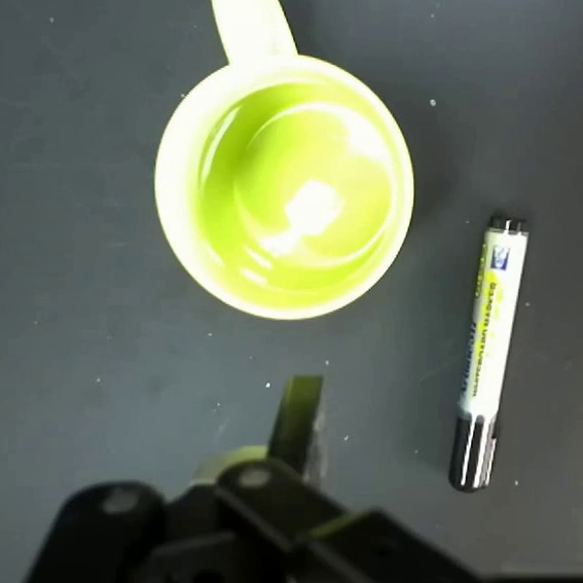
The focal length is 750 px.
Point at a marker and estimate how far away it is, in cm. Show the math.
Location: (507, 229)
Endpoints: (466, 490), (508, 218)
Apparent size = sqrt((508 - 466)^2 + (490 - 218)^2) = 275 px
Physical size ≈ 12.7 cm
Depth = focal length * physical size / apparent size = 750 * 12.7 / 275 = 34.6 cm
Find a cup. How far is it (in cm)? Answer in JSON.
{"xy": [284, 173], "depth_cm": 33.5}
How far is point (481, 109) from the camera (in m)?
0.335
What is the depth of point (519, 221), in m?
0.331
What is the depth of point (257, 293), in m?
0.268
